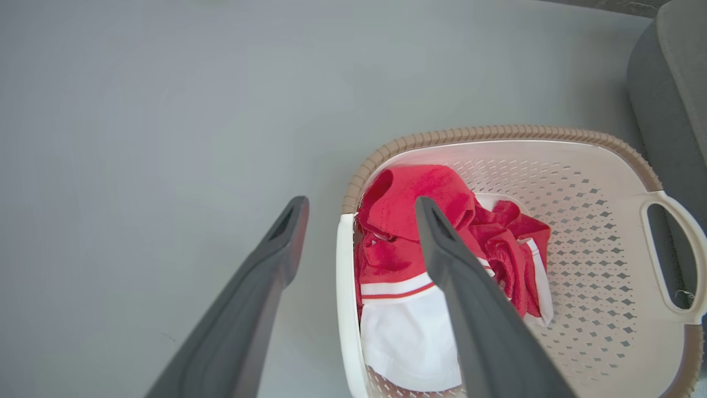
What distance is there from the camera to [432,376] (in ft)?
0.639

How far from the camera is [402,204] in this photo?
0.709 feet

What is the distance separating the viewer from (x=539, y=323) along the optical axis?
0.922 feet

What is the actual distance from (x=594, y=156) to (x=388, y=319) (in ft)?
0.754

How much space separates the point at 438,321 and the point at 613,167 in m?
0.205

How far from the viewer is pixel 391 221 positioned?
21.2 centimetres

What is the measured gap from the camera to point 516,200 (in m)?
0.296

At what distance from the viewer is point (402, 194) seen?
0.218 m

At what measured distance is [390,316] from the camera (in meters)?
0.194

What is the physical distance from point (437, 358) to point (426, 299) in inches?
1.76

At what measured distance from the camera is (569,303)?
0.261 metres

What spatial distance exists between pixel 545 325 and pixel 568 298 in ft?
0.129

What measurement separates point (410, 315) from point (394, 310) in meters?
0.012

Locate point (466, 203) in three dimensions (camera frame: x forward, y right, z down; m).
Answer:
(0.221, 0.094, 0.011)

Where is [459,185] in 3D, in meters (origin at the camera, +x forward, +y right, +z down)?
(0.228, 0.091, -0.004)

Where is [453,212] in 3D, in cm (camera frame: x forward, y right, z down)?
(21.9, 8.3, 1.8)

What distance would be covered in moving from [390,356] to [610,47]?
0.515 m

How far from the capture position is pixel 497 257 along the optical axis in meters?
0.255

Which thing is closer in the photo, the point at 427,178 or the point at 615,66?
the point at 427,178
